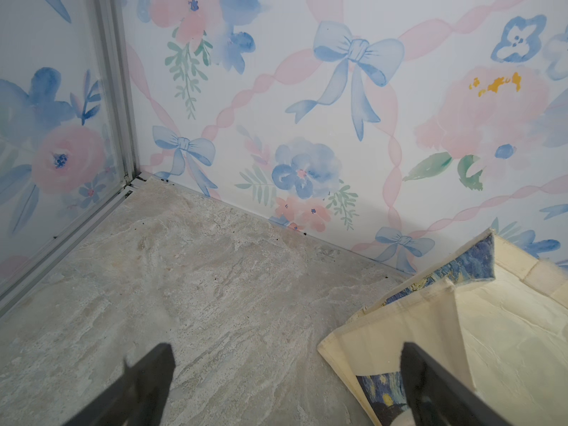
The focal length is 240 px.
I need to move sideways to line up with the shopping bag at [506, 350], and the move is 13.0 in right.
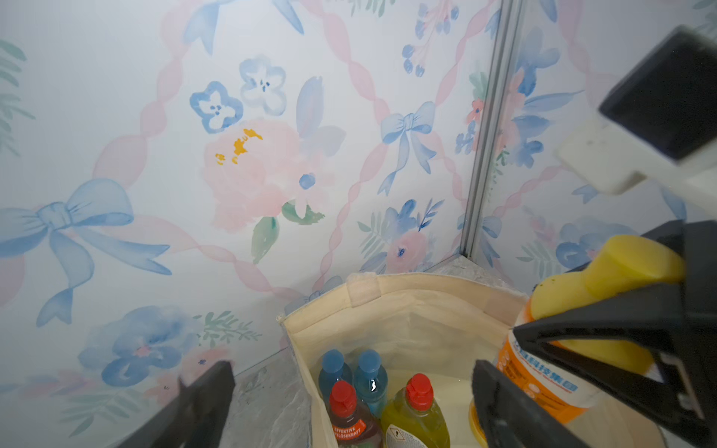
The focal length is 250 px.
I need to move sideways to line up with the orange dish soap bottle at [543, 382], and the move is 4.8 in right.
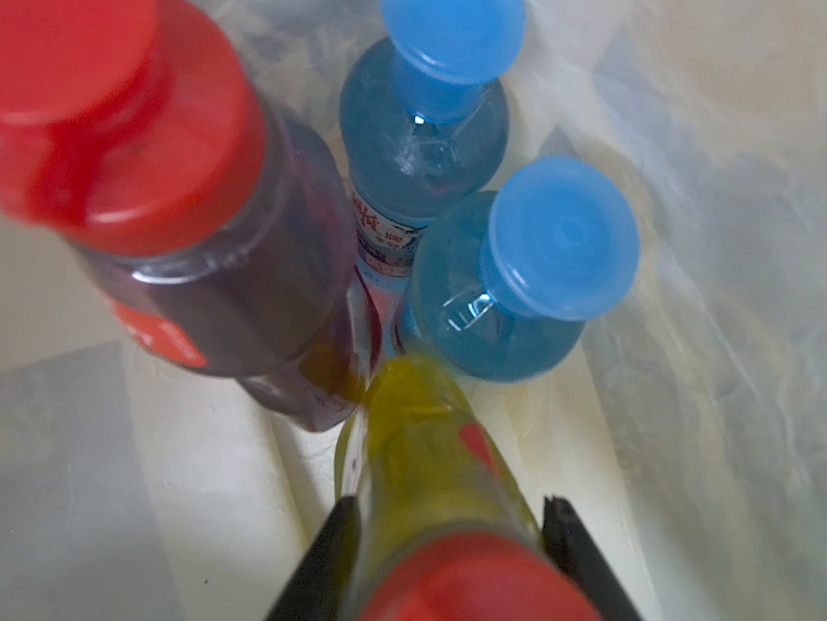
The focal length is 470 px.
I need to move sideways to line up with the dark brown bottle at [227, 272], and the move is 1.3 in left.
